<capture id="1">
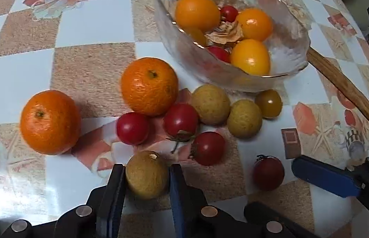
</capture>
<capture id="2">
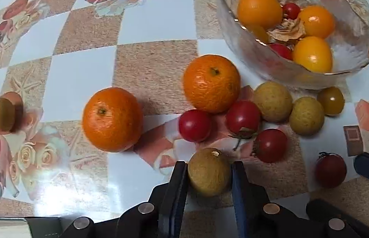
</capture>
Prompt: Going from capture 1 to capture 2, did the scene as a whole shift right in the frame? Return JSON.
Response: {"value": "yes"}

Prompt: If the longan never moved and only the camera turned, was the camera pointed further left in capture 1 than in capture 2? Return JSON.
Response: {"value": "no"}

